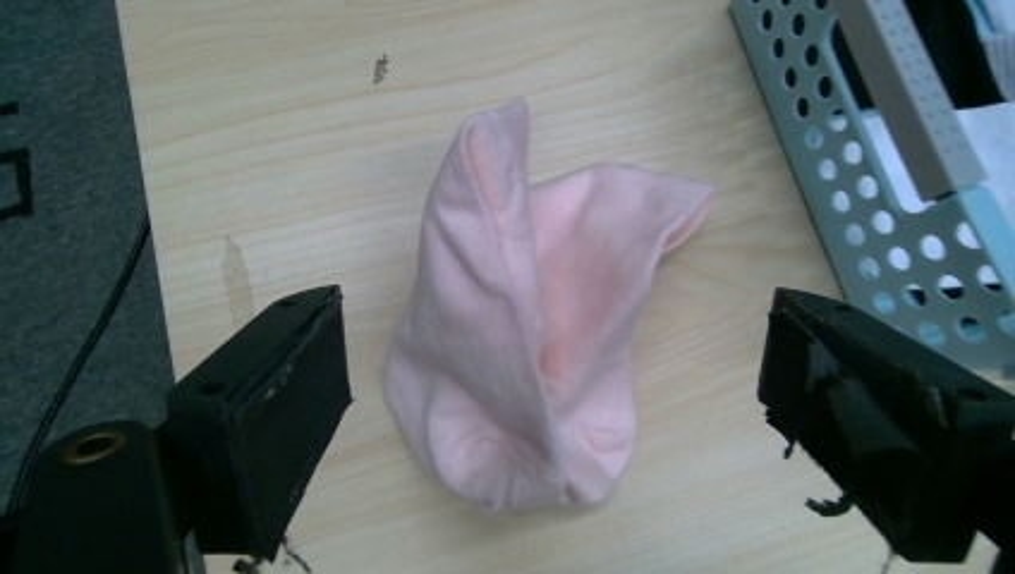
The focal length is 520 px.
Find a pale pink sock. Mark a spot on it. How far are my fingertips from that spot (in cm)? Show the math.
Where the fingertips would meet: pixel (551, 321), depth ≈ 11.4 cm
Pale pink sock: pixel (513, 391), depth ≈ 16.7 cm
Ahead = object depth - fingertip depth = 16.7 - 11.4 = 5.3 cm
Right of the fingertips ≈ -0.8 cm
Down from the fingertips ≈ 2.6 cm
Straight-line distance = √(ahead² + right² + down²) = √(5.3² + (-0.8)² + 2.6²) = 6.0 cm
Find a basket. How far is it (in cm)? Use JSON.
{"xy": [925, 261], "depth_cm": 18.6}
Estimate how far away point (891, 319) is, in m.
0.21
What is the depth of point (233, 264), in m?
0.22
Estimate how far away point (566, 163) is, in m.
0.24
